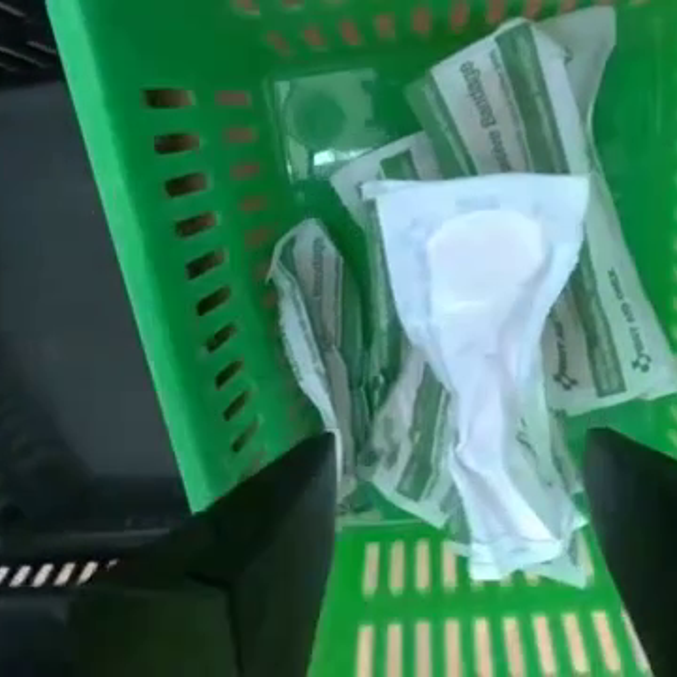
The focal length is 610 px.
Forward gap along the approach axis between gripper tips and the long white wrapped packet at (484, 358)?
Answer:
9 mm.
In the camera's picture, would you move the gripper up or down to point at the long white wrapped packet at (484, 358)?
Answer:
Up, in the image.
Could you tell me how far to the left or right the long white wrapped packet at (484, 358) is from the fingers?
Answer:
Probably 5 mm to the right.
